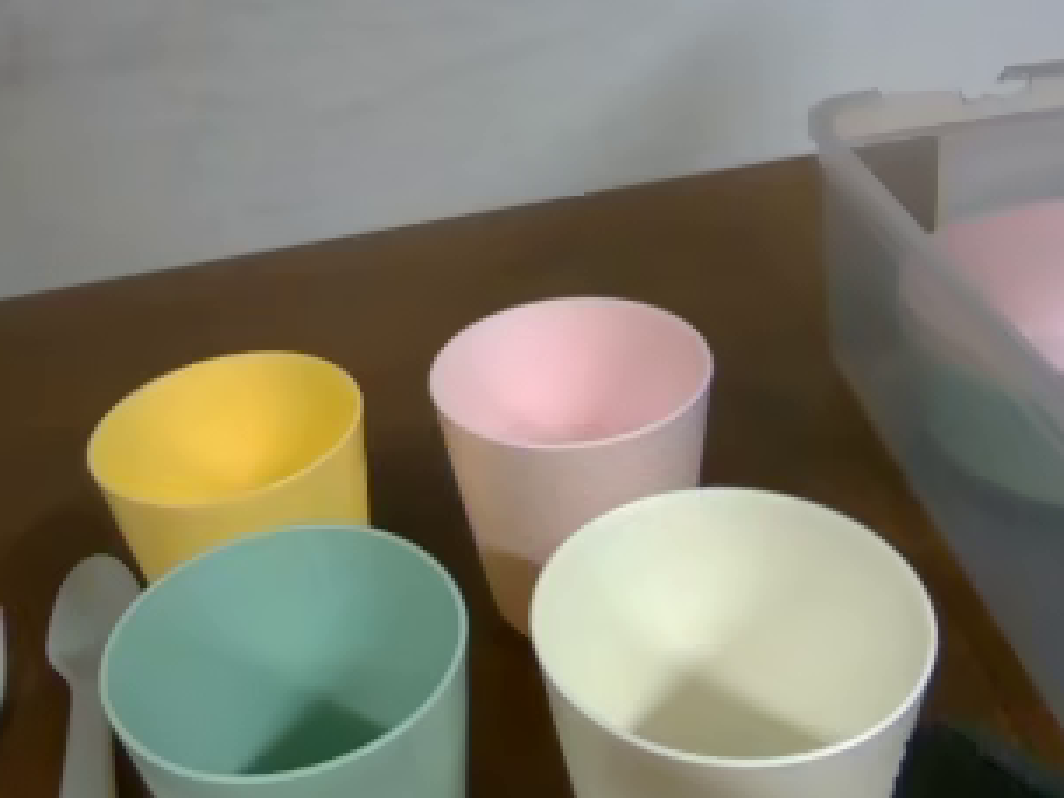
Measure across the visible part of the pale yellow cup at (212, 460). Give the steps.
Actual span ≈ 7.4 cm
Edge pixels: (102, 490), (363, 421)
Span in the image = √((363 − 102)² + (490 − 421)²) = 270 px
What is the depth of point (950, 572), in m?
0.336
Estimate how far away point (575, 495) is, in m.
0.290
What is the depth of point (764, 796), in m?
0.198
